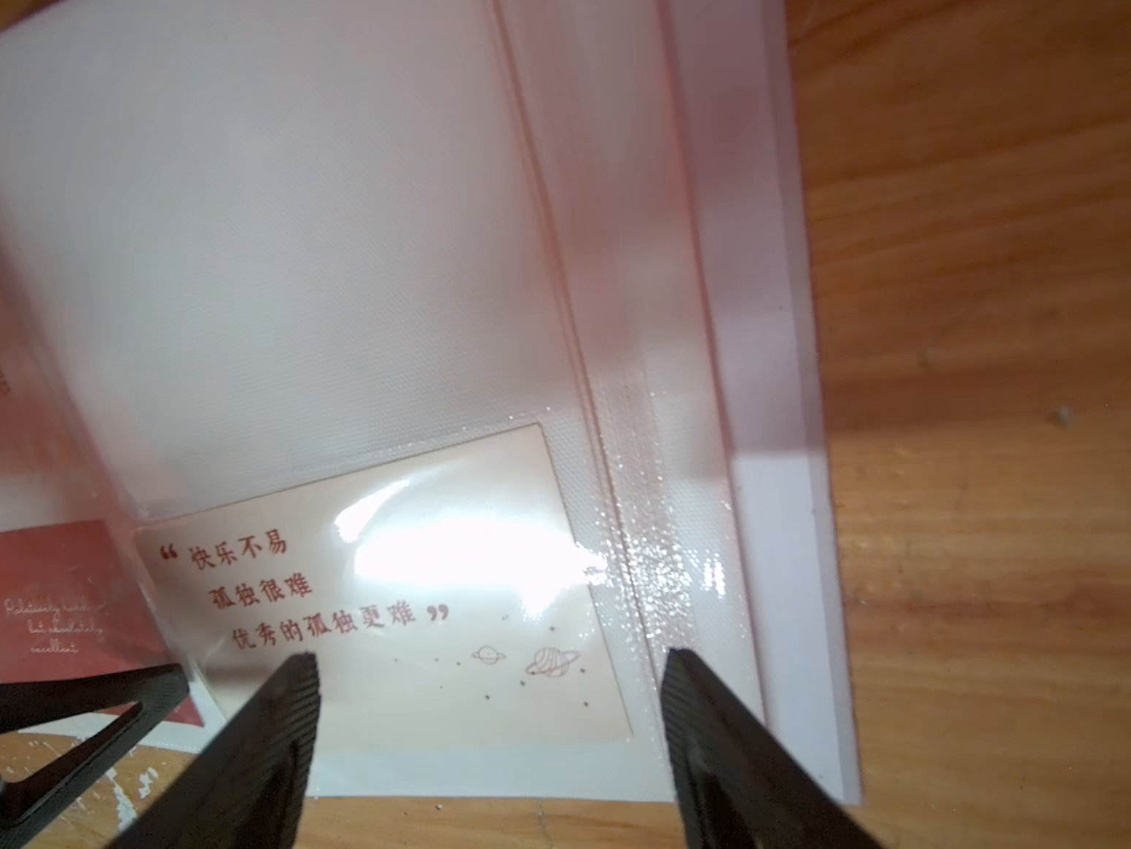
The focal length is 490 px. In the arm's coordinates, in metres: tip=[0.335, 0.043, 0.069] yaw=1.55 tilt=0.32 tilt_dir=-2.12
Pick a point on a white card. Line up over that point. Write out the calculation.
White card: pixel (415, 617)
Going straight down, the gripper lands at: (546, 539)
Error right in the picture ≈ -0.042 m
Error up in the picture ≈ -0.033 m
Picture right, in the arm's axes = (cos(yaw), sin(yaw)) = (cos(1.55), sin(1.55)) = (0.021, 1.000)
Picture up, in the arm's axes = (-sin(yaw), cos(yaw)) = (-1.000, 0.021)
Move = error right * picture right + error up * picture up = -0.042 * (0.021, 1.000) + (-0.033) * (-1.000, 0.021) = (0.032, -0.043) m
Target = tip + move = (0.335, 0.043) + (0.032, -0.043) = (0.367, 0.000) m
Distance to move = sqrt(0.032^2 + (-0.043)^2) = 0.054 m
Lined up already (within 0.02 m)? 0.054 >= 0.02, so no
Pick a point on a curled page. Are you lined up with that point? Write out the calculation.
Curled page: pixel (261, 238)
Going straight down, the gripper lands at: (546, 539)
Error right in the picture ≈ -0.078 m
Error up in the picture ≈ 0.076 m
Picture right, in the arm's axes = (cos(yaw), sin(yaw)) = (cos(1.55), sin(1.55)) = (0.021, 1.000)
Picture up, in the arm's axes = (-sin(yaw), cos(yaw)) = (-1.000, 0.021)
Move = error right * picture right + error up * picture up = -0.078 * (0.021, 1.000) + 0.076 * (-1.000, 0.021) = (-0.078, -0.076) m
Target = tip + move = (0.335, 0.043) + (-0.078, -0.076) = (0.257, -0.033) m
Distance to move = sqrt((-0.078)^2 + (-0.076)^2) = 0.109 m
Lined up (within 0.02 m)? 0.109 >= 0.02, so no
